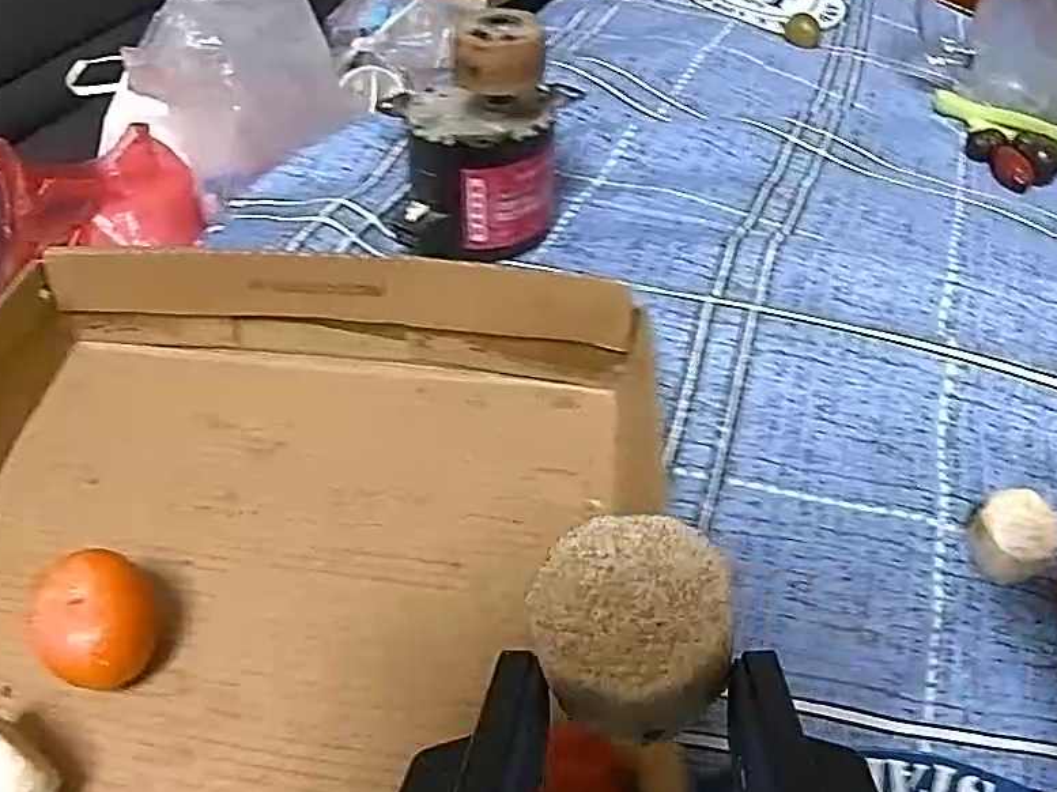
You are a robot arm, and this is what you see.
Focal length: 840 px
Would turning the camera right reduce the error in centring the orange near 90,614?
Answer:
No.
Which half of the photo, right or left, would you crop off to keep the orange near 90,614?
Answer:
Right.
